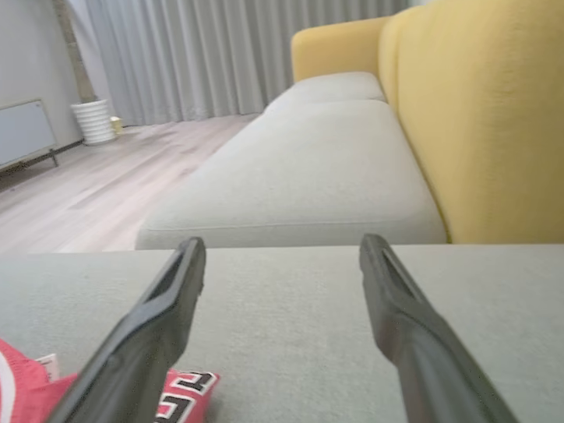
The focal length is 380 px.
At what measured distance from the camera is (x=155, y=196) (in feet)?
6.260

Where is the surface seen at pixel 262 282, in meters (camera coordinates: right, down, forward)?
(-0.021, 0.076, 0.409)

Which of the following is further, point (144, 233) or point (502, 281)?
point (144, 233)

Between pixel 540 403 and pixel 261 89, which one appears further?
pixel 261 89

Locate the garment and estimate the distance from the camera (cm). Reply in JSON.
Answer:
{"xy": [5, 396], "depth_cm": 23.9}

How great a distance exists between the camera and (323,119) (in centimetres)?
124.7

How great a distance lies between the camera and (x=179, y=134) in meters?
3.438

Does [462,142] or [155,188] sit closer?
[462,142]

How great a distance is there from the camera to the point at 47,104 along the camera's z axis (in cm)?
320.5

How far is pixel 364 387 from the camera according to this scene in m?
0.266

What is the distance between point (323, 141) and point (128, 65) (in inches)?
145.55

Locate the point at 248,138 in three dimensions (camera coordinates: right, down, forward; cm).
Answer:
(-10.3, -22.1, 116.1)

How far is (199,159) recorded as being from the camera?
2.481 metres

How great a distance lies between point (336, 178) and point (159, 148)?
8.265 feet

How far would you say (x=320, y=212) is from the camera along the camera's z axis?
0.649 metres

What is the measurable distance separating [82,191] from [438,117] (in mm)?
2061

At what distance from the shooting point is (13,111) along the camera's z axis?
2479mm

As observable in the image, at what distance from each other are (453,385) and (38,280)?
0.551m
